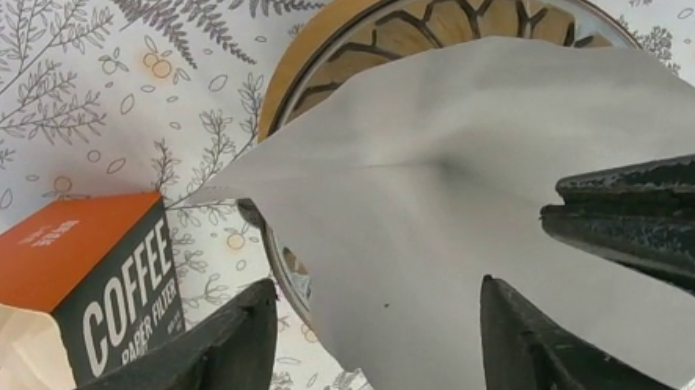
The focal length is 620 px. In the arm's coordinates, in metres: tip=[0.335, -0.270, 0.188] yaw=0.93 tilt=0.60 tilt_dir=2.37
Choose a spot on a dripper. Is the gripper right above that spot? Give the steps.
Dripper: pixel (451, 7)
Spot straight below the gripper: (374, 300)
Offset right in the image ≈ 0.019 m
Offset up in the image ≈ 0.068 m
Image right, in the arm's axes = (cos(yaw), sin(yaw)) = (cos(0.93), sin(0.93)) = (0.598, 0.802)
Image up, in the arm's axes = (-sin(yaw), cos(yaw)) = (-0.802, 0.598)
Move = offset right × image right + offset up × image up = 0.019 × (0.598, 0.802) + 0.068 × (-0.802, 0.598) = (-0.043, 0.056) m
Target = tip + move = (0.335, -0.270) + (-0.043, 0.056) = (0.292, -0.214) m
Distance to move = √((-0.043)² + 0.056²) = 0.071 m
Lined up (within 0.02 m)? 0.071 ≥ 0.02, so no
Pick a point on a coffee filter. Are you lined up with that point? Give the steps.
Coffee filter: pixel (436, 201)
Spot straight below the gripper: (374, 300)
Offset right in the image ≈ 0.018 m
Offset up in the image ≈ 0.019 m
Image right, in the arm's axes = (cos(yaw), sin(yaw)) = (cos(0.93), sin(0.93)) = (0.598, 0.802)
Image up, in the arm's axes = (-sin(yaw), cos(yaw)) = (-0.802, 0.598)
Move = offset right × image right + offset up × image up = 0.018 × (0.598, 0.802) + 0.019 × (-0.802, 0.598) = (-0.004, 0.026) m
Target = tip + move = (0.335, -0.270) + (-0.004, 0.026) = (0.331, -0.244) m
Distance to move = √((-0.004)² + 0.026²) = 0.026 m
Lined up (within 0.02 m)? 0.026 ≥ 0.02, so no
